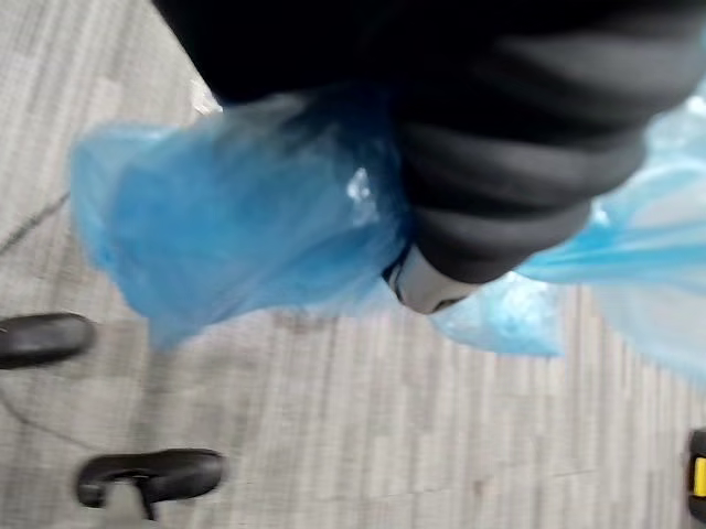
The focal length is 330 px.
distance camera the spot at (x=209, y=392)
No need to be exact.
About 54 centimetres
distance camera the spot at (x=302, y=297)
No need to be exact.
About 10 centimetres
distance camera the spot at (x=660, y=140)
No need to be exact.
About 7 centimetres
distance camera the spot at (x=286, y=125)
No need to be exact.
About 8 centimetres
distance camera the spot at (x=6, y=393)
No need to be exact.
About 44 centimetres
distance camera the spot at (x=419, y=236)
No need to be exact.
About 7 centimetres
